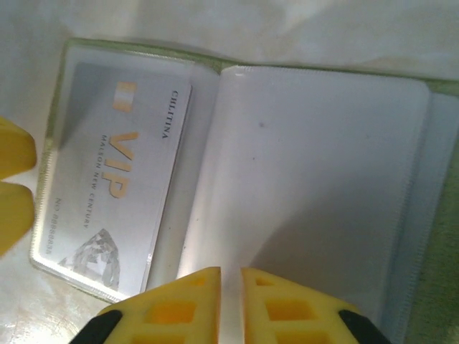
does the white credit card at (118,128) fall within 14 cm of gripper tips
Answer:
yes
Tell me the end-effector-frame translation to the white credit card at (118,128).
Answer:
left 4.5 cm, up 4.0 cm and forward 4.2 cm
